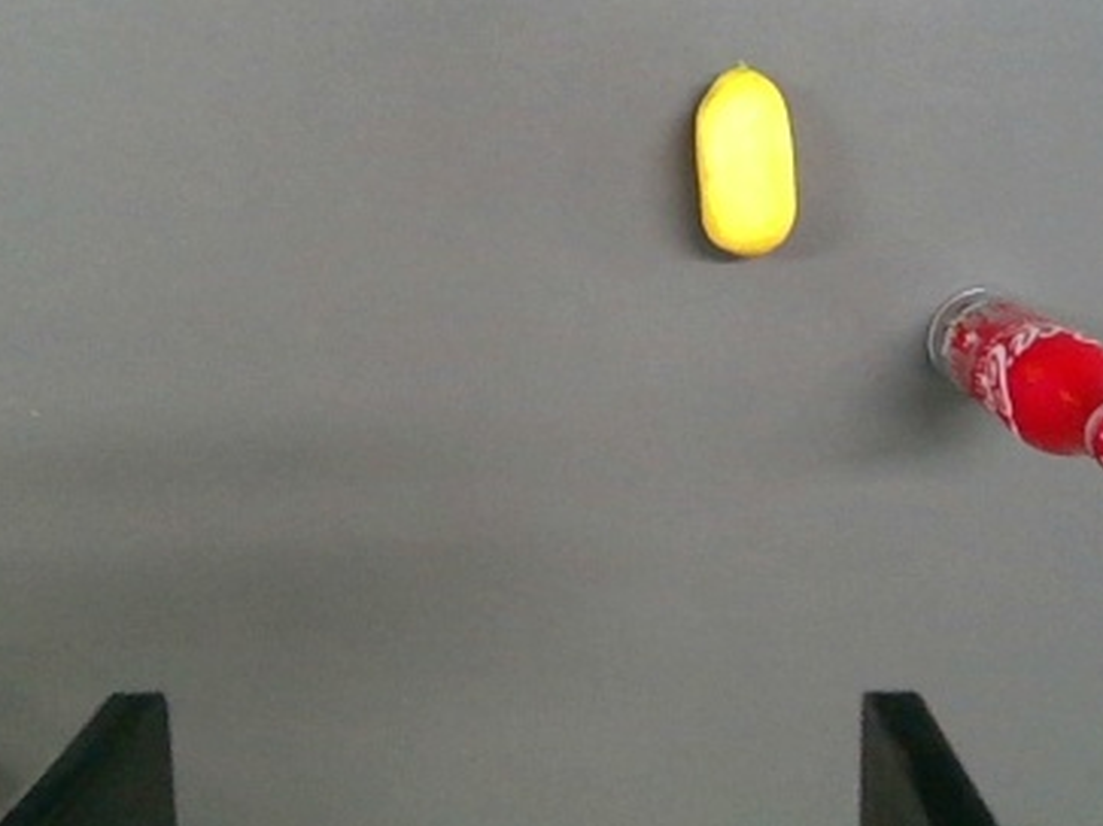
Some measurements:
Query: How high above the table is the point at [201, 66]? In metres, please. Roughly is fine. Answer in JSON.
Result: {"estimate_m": 0.00}
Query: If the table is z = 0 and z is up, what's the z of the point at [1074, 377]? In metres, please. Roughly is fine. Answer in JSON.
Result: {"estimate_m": 0.14}
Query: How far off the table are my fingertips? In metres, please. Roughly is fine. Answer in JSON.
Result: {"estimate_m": 0.43}
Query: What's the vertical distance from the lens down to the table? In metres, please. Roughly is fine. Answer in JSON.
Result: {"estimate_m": 0.57}
